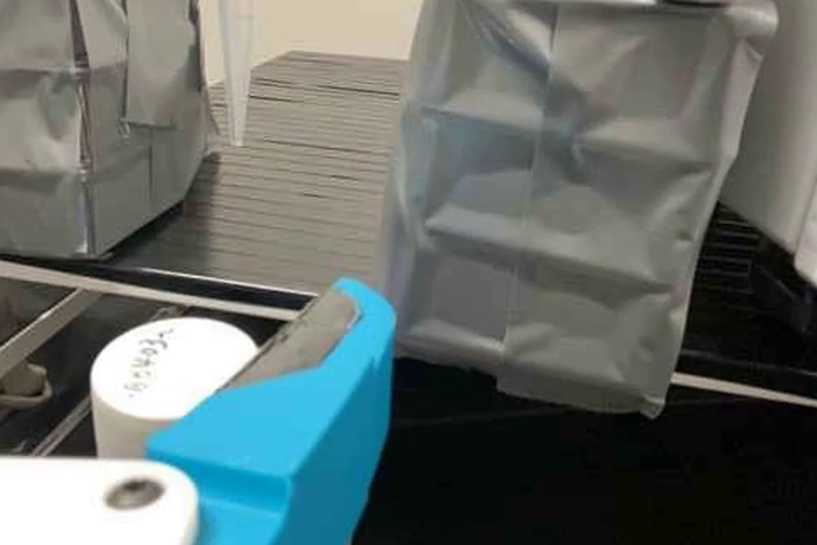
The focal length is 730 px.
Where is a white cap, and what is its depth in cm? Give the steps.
Position in the image: (167, 365)
Edges: (95, 426), (215, 322)
Apparent span = sqrt((215 - 95)^2 + (426 - 322)^2) = 159 px
Actual span: about 3.7 cm
Depth = focal length * actual span / apparent span = 730 * 3.7 / 159 = 17.0 cm
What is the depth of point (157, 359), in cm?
17.3
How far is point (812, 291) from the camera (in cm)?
20.8
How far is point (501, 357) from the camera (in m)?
0.227
